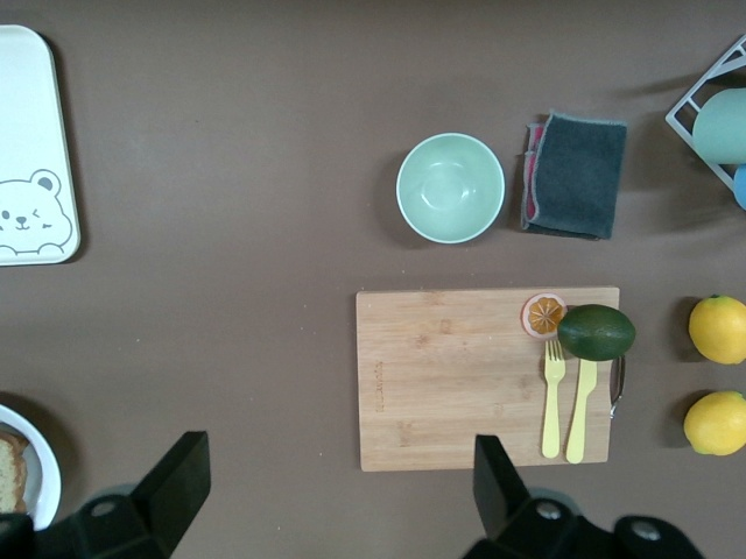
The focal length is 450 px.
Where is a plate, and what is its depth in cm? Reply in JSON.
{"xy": [42, 494], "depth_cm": 56.8}
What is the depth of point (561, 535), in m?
0.096
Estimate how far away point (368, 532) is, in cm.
61.6
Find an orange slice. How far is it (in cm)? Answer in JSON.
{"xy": [544, 309], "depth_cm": 55.3}
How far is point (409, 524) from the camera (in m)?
0.616
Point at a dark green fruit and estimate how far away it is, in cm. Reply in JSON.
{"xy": [597, 332], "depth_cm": 50.5}
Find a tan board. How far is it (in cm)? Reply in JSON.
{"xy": [449, 363], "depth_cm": 56.6}
